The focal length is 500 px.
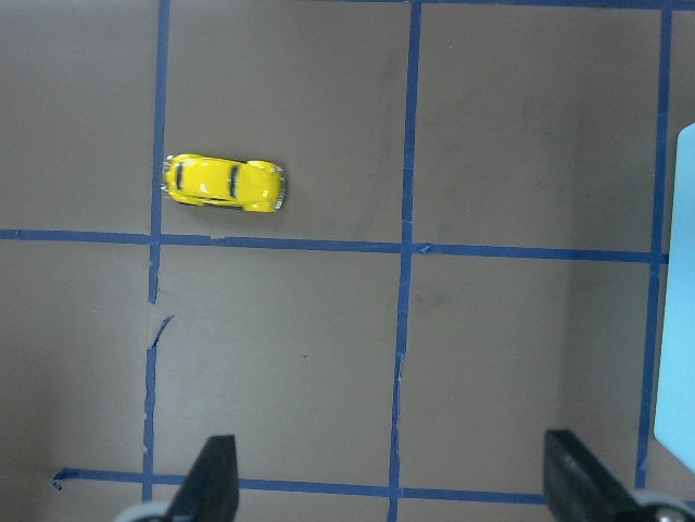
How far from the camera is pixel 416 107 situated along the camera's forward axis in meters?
0.482

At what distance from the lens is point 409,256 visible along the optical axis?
48.7 cm

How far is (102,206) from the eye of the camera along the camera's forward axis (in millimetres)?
495

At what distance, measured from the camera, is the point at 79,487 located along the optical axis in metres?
0.505

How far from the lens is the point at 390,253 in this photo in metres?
0.488

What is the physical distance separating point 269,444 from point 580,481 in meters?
0.421

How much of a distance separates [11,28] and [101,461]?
43.9cm

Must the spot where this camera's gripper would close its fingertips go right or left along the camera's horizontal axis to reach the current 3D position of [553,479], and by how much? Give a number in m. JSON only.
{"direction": "right", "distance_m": 0.044}

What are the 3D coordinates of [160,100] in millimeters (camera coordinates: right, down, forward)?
(-189, -153, 490)

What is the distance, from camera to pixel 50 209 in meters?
0.496

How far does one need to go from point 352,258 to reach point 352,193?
63mm

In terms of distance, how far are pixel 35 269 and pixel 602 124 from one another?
22.50 inches

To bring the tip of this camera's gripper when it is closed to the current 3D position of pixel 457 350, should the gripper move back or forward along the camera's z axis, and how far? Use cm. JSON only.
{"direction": "forward", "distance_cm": 32.9}

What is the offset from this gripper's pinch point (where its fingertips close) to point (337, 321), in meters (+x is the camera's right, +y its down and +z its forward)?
(-0.027, 0.002, 0.332)

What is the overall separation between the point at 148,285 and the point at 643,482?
52.3 centimetres

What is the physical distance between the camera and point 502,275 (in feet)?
1.592

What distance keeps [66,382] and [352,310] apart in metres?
0.296

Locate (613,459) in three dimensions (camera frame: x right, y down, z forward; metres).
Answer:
(0.253, 0.197, 0.488)

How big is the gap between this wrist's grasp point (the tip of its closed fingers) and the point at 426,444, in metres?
0.360

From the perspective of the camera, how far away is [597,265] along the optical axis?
1.581ft

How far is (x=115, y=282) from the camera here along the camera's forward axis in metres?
0.497

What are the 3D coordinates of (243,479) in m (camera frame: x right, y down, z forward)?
(-0.110, 0.220, 0.500)
